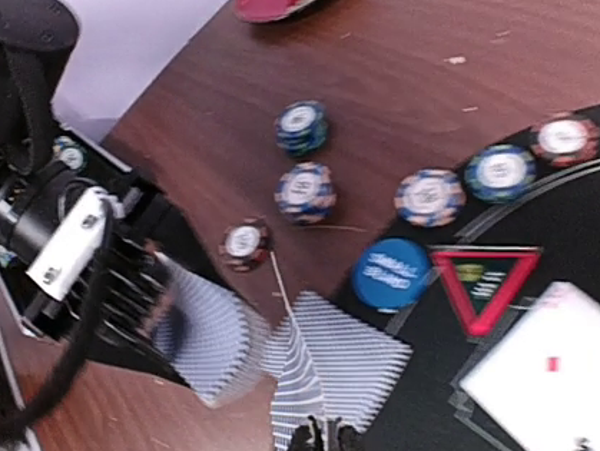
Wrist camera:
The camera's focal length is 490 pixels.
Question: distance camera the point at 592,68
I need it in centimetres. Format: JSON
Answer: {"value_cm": 30.7}

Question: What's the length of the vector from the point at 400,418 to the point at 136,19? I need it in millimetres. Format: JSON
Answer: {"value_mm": 582}

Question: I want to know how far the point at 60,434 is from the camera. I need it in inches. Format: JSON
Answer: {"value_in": 15.7}

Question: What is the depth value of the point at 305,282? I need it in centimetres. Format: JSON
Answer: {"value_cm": 35.0}

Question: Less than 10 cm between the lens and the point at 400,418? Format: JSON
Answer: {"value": false}

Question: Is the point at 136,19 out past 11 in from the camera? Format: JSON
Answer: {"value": true}

